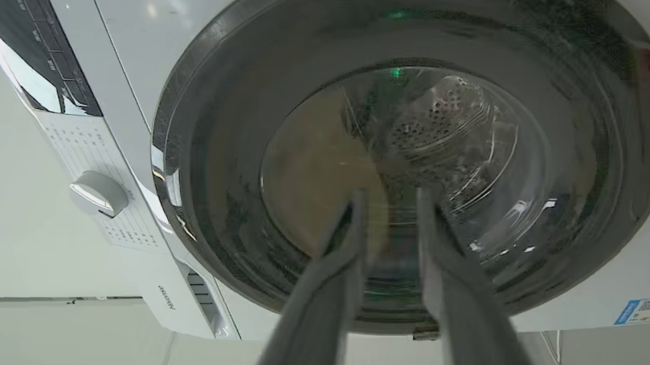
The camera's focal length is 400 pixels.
am i right that the spot at pixel (256, 297) is further from camera than the spot at pixel (266, 207)
(yes/no)
yes
How far is the spot at pixel (616, 38) away from the spot at pixel (102, 57) (cm)?
43.8
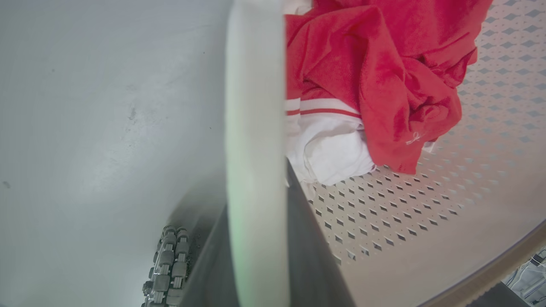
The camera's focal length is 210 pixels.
How far is the spot at pixel (390, 141) away from the spot at pixel (390, 145) (cm)?
0.5
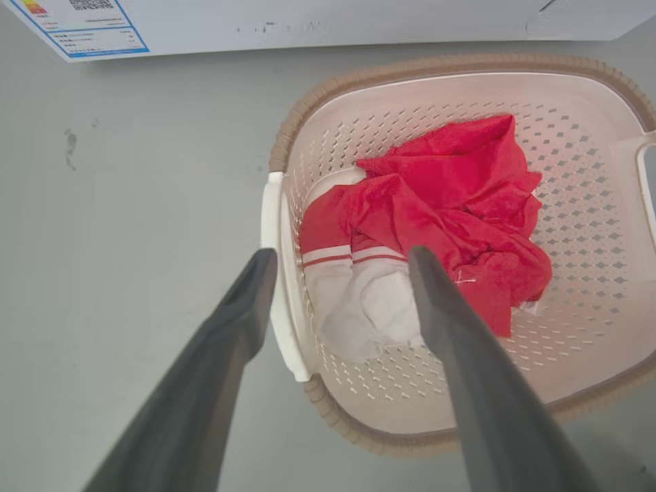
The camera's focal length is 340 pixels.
How far is the spot at pixel (15, 344) away from the spot at pixel (141, 90) (cm)?
29.4
